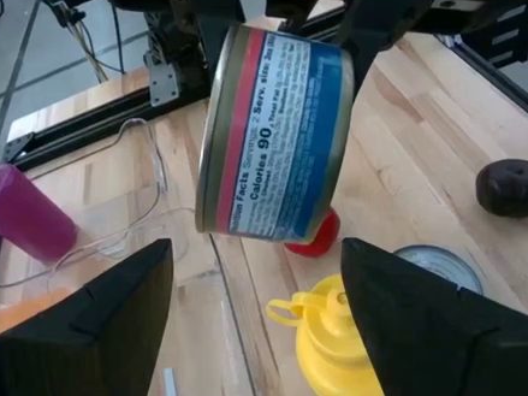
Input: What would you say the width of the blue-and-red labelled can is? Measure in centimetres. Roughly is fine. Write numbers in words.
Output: Five centimetres
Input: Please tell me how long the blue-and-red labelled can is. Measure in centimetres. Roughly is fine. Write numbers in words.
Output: Seven centimetres
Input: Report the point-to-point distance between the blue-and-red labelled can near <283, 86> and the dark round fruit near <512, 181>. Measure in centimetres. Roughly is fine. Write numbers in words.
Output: Thirty-four centimetres
